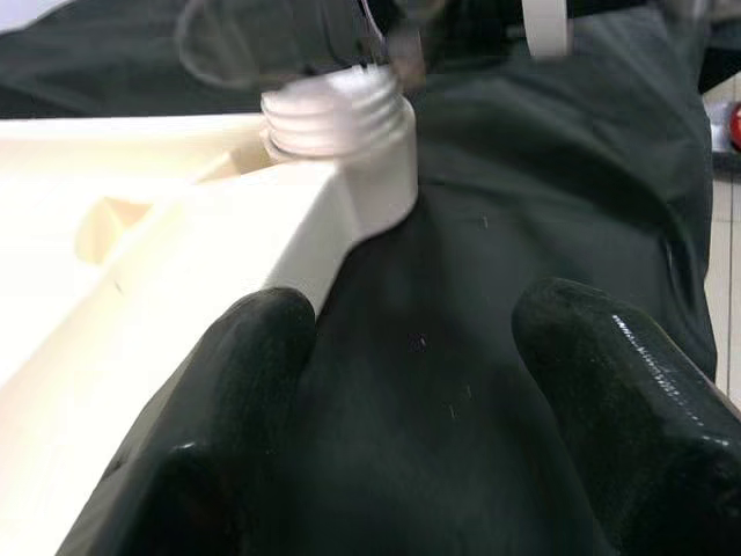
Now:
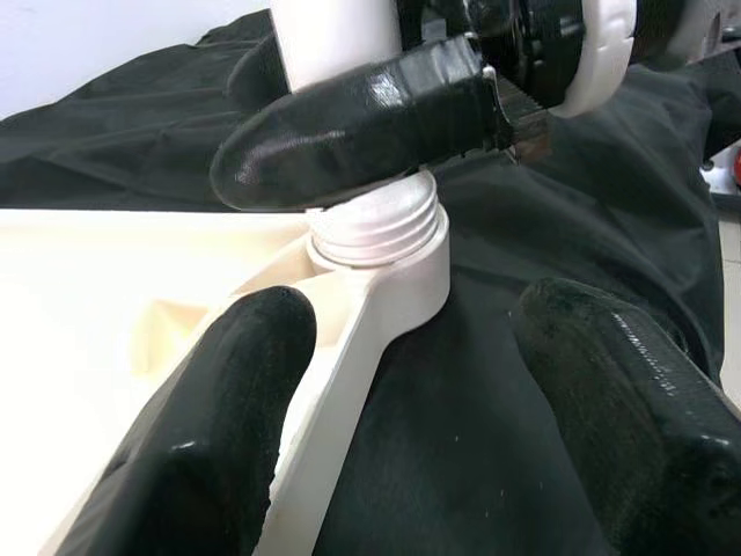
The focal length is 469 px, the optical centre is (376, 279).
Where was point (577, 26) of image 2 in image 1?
out of view
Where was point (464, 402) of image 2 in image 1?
[433, 307]
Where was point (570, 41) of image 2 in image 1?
out of view
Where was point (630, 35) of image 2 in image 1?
out of view
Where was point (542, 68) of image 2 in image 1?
out of view
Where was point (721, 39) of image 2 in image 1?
out of view
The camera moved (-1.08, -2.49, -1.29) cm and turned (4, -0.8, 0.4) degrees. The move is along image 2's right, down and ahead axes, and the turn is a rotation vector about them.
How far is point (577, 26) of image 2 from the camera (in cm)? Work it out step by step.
Match in image 1: out of view, so can't triangulate
Estimated depth ~ 11.5 cm
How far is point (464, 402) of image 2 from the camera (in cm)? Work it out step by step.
Match in image 1: (433, 307)
Lens distortion: small
With the camera's turn undone = (433, 307) rotated by (-4, 0.8, -0.4) degrees = (440, 340)
Parallax in y = 340 - 402 = -62 px
Pixels from centre = 340 - 279 = 61 px
Depth = (focal length * move down - pixels from centre * move ahead) / parallax = (469 * (-2.49) - 61 * (-1.29)) / (-62) = (-1167.81 - (-78.69)) / (-62) = -1089.12 / (-62) = 17.6 cm
